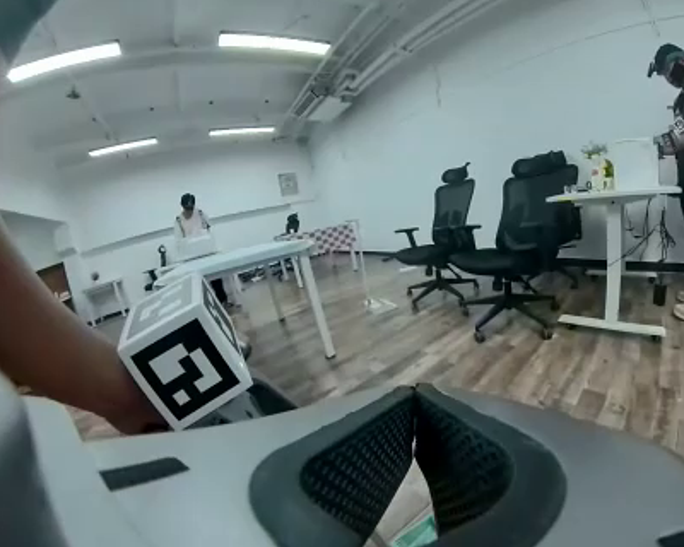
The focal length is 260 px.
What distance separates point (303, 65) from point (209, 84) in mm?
1622

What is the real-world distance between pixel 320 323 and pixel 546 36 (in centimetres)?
313.3

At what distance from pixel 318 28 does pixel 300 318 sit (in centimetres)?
371.6

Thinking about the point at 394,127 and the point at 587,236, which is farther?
the point at 394,127

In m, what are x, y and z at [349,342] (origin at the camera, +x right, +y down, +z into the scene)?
(0.043, 0.478, 1.787)

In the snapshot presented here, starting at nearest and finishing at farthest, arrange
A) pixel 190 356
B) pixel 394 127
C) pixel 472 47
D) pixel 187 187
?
pixel 190 356
pixel 472 47
pixel 394 127
pixel 187 187

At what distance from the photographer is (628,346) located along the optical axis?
72.5 centimetres

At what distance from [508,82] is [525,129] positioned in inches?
21.23

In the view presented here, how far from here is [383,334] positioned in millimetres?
1756

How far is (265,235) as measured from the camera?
599.1 cm

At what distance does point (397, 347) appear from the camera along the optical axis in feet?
5.028

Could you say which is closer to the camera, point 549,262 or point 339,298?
point 549,262

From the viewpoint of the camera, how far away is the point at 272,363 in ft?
5.891

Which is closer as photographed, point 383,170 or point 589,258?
point 589,258

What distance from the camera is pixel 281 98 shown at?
4.424m

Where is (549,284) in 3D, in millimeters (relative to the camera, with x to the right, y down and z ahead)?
(1656, 113, 1642)

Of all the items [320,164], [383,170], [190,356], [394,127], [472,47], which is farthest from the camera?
[320,164]

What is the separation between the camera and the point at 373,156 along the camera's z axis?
4.068 metres

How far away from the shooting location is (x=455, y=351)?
129.3 cm

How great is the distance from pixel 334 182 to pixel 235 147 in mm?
2353

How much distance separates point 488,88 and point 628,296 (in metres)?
2.440

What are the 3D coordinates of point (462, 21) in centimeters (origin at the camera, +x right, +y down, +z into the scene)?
(100.8, -253.5, 170.8)

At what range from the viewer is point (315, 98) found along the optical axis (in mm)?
3799
